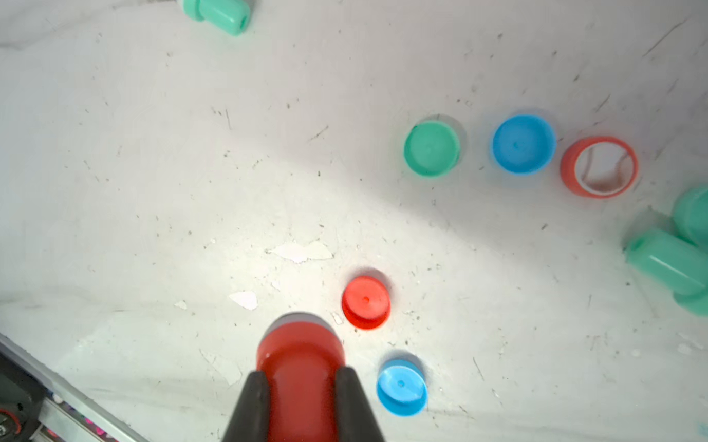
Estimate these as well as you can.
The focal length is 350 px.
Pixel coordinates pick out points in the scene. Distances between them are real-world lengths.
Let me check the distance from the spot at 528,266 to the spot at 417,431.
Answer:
10.4 centimeters
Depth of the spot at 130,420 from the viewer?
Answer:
23.6 centimeters
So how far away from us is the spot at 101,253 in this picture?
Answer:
21.7 centimeters
